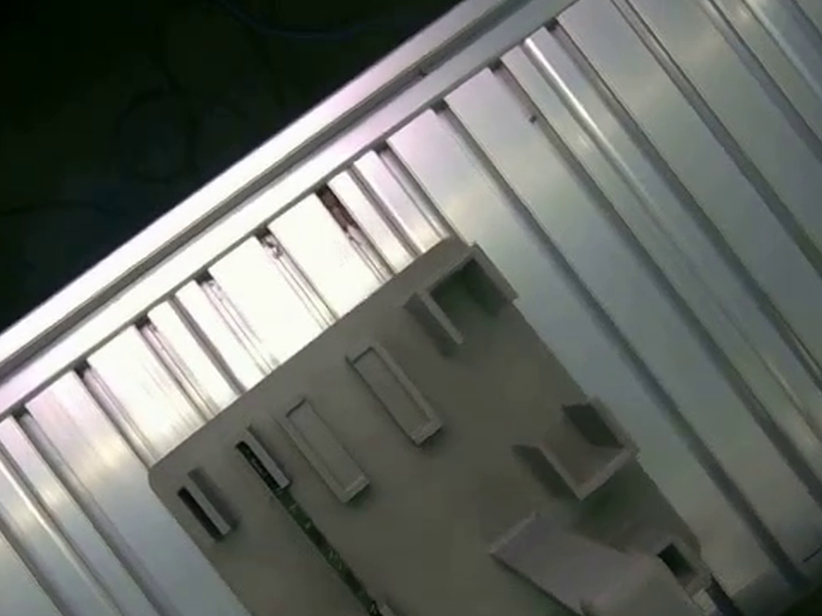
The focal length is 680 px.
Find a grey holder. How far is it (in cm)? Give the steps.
Pixel: (639, 604)
Opposite edges: (574, 613), (623, 551)
Apparent span = sqrt((623 - 574)^2 + (613 - 551)^2) = 79 px
Physical span: about 2.7 cm
Distance = focal length * physical span / apparent span = 680 * 2.7 / 79 = 23.2 cm
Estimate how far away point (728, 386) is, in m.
0.37
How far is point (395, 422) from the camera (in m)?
0.35
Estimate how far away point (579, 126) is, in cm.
37.1
